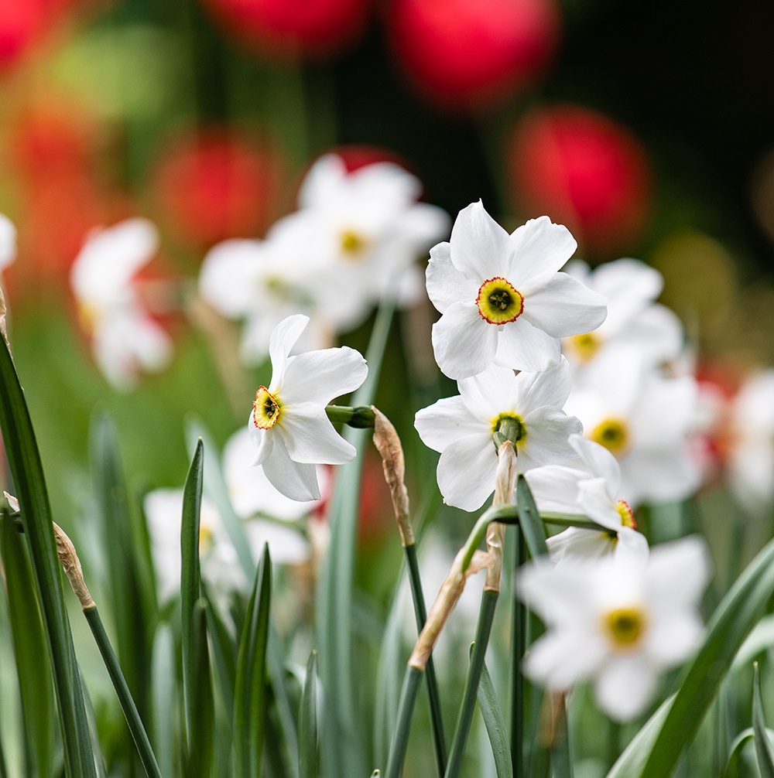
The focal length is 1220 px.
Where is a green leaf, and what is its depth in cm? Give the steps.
Location: (189, 574)
Edge pixels: (189, 750), (199, 441)
Size in the image = sqrt((199 - 189)^2 + (750 - 441)^2) = 309 px
True size ≈ 9.9 cm
Distance = focal length * true size / size in the image = 1220 * 9.9 / 309 = 39.1 cm
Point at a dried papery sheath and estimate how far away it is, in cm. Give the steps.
Location: (394, 472)
Edge pixels: (372, 405), (409, 544)
Size in the image = sqrt((409 - 372)^2 + (544 - 405)^2) = 144 px
True size ≈ 4.3 cm
Distance = focal length * true size / size in the image = 1220 * 4.3 / 144 = 36.4 cm
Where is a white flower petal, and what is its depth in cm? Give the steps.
Location: (562, 305)
Edge pixels: (518, 290), (605, 315)
Size in the image = sqrt((605 - 518)^2 + (315 - 290)^2) = 91 px
True size ≈ 2.7 cm
Distance = focal length * true size / size in the image = 1220 * 2.7 / 91 = 36.2 cm
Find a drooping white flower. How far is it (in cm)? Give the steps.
Location: (302, 411)
Edge pixels: (289, 496), (308, 319)
Size in the image = sqrt((308 - 289)^2 + (496 - 319)^2) = 178 px
True size ≈ 5.4 cm
Distance = focal length * true size / size in the image = 1220 * 5.4 / 178 = 37.0 cm
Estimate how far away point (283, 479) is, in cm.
37.4
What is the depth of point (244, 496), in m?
0.539
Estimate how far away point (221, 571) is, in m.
0.533
